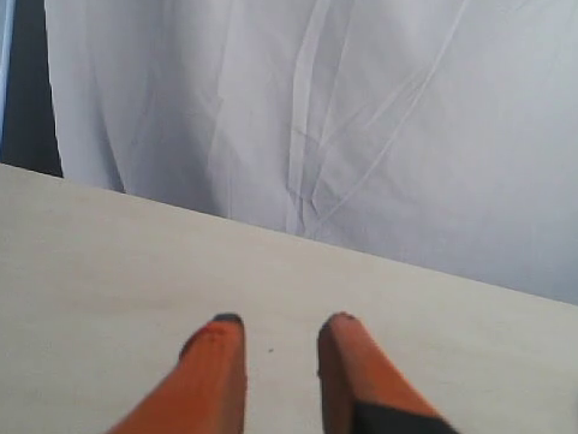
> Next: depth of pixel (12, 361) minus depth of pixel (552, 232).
-430 millimeters.
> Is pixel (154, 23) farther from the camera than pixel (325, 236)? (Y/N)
N
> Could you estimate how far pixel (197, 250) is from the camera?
That's 579 millimeters.
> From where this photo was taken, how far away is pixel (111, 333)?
The camera is 430 millimeters from pixel (111, 333).
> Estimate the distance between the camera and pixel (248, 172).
Close to 807 millimeters.
